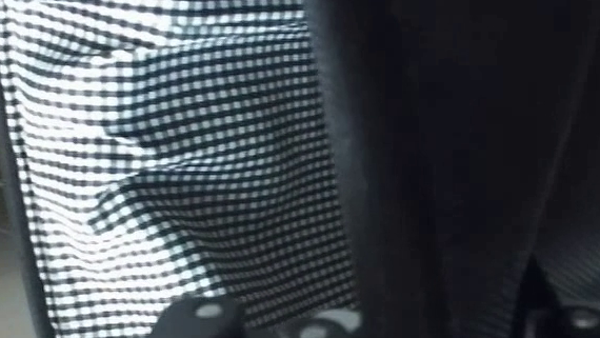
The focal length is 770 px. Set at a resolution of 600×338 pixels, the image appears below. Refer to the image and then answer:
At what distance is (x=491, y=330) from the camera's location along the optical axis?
122mm

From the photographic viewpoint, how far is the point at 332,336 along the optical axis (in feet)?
0.390

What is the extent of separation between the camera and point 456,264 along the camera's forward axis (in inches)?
5.72

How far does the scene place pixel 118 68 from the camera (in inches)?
6.85

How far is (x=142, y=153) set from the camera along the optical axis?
6.95 inches

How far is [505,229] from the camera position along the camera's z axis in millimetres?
149

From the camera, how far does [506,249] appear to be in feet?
0.491
